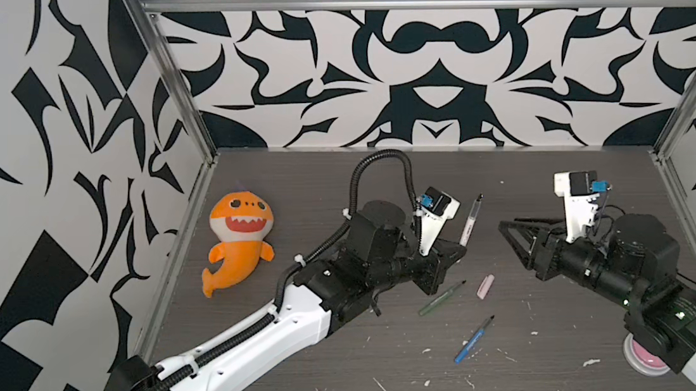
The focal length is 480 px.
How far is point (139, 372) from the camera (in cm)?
43.1
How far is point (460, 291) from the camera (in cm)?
98.0
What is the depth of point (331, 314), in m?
0.559
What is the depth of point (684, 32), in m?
1.052
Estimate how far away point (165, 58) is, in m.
1.052
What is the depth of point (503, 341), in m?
0.913
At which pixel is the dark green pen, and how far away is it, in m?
(430, 305), 0.958 m
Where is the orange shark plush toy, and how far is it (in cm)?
(240, 222), 98.5 cm
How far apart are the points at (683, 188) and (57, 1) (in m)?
1.369
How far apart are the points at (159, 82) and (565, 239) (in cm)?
94.9
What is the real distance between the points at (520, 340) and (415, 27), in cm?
68.2
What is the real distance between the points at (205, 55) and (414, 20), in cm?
47.6
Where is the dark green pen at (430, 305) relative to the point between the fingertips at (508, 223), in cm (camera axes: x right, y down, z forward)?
-10.5, 17.7, 25.4
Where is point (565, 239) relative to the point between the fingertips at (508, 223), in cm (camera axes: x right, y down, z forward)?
5.8, 1.8, -8.4
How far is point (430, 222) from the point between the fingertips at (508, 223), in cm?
11.5
